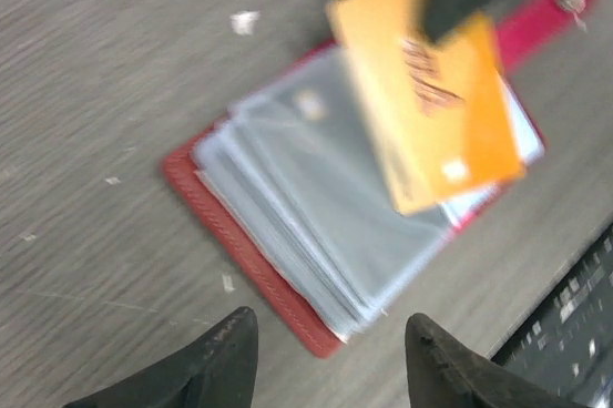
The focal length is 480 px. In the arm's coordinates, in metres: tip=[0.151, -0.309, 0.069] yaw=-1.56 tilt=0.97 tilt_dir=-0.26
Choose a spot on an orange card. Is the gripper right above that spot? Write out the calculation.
Orange card: pixel (430, 90)
Where the gripper would land: (286, 313)
Error right in the picture ≈ 0.046 m
Error up in the picture ≈ 0.086 m
Picture right, in the arm's axes = (cos(yaw), sin(yaw)) = (cos(-1.56), sin(-1.56)) = (0.011, -1.000)
Picture up, in the arm's axes = (-sin(yaw), cos(yaw)) = (1.000, 0.011)
Move = error right · picture right + error up · picture up = 0.046 · (0.011, -1.000) + 0.086 · (1.000, 0.011) = (0.087, -0.045) m
Target = tip + move = (0.151, -0.309) + (0.087, -0.045) = (0.238, -0.354) m
Length of the move = √(0.087² + (-0.045)²) = 0.098 m
Lined up (within 0.02 m)? 0.098 ≥ 0.02, so no
